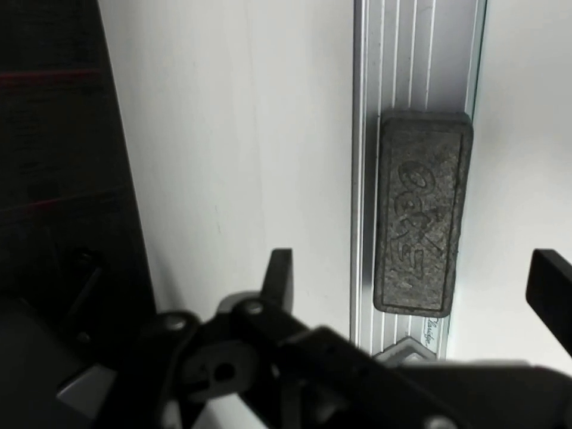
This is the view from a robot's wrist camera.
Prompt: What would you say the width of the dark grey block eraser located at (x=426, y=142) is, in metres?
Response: I'd say 0.047 m.

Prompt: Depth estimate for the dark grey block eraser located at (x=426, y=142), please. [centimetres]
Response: 23.5 cm.

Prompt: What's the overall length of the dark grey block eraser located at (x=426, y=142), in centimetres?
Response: It comes to about 12.2 cm.

